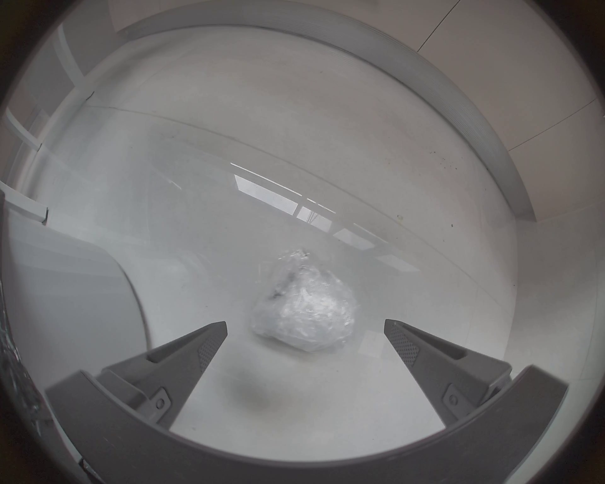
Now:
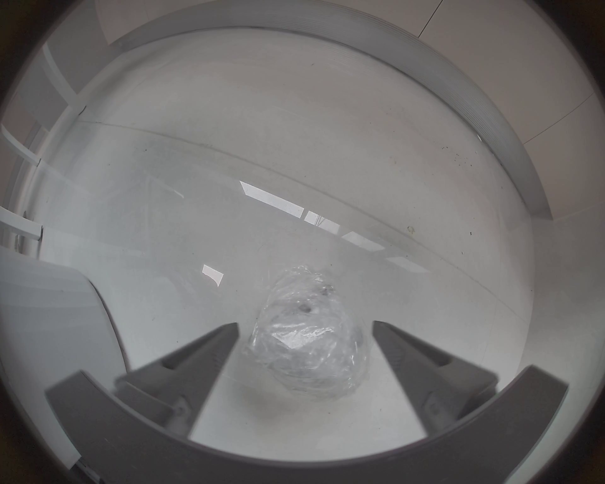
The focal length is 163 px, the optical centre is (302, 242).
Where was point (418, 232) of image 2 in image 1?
[406, 220]
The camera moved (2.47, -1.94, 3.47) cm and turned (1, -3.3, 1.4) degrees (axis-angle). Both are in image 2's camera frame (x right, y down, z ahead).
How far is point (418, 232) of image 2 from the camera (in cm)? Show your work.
Same point in image 1: (406, 220)
Lens distortion: too large to triangulate
Depth by eye ≈ 15.8 cm
